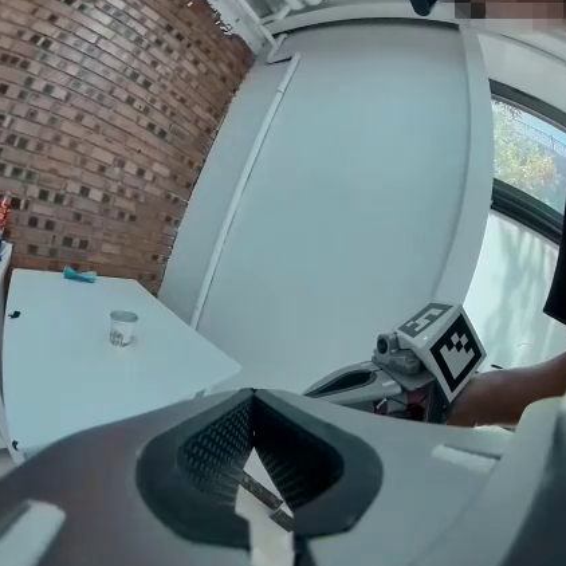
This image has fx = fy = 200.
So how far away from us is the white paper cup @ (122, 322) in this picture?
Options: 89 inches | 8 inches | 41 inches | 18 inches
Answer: 18 inches
